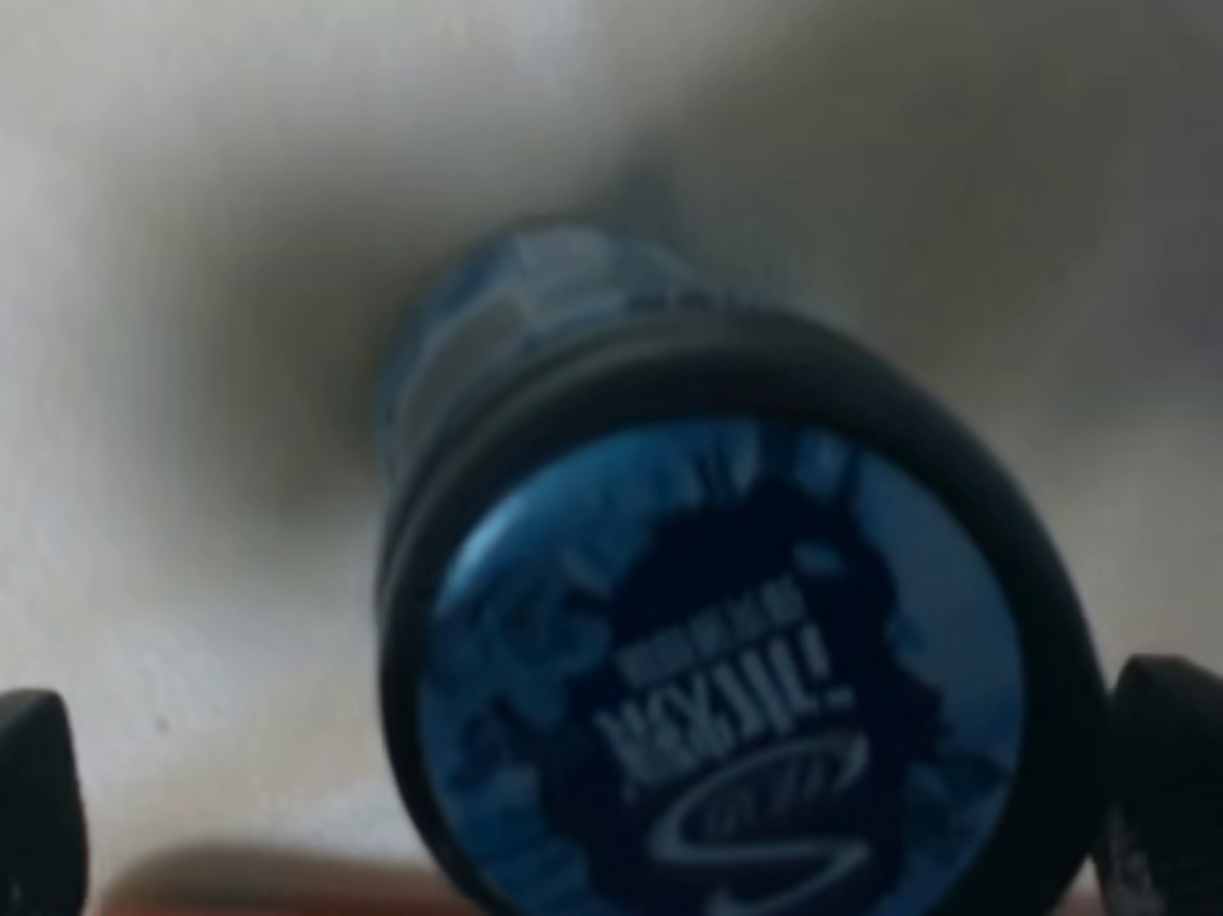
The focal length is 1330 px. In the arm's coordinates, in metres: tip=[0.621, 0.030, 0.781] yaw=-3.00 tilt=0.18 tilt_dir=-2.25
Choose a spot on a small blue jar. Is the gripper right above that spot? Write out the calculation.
Small blue jar: pixel (730, 684)
Where the gripper would land: (507, 581)
Gap right in the picture ≈ 0.006 m
Gap up in the picture ≈ 0.024 m (measured in the arm's xy plane; from this camera angle, the point appears below the landing spot)
Picture right, in the arm's axes = (cos(yaw), sin(yaw)) = (cos(-3.00), sin(-3.00)) = (-0.990, -0.141)
Picture up, in the arm's axes = (-sin(yaw), cos(yaw)) = (0.141, -0.990)
Move = gap right × picture right + gap up × picture up = 0.006 × (-0.990, -0.141) + 0.024 × (0.141, -0.990) = (-0.003, -0.025) m
Target = tip + move = (0.621, 0.030) + (-0.003, -0.025) = (0.618, 0.005) m
Distance to move = √((-0.003)² + (-0.025)²) = 0.025 m
Lined up (within 0.02 m)? 0.025 ≥ 0.02, so no
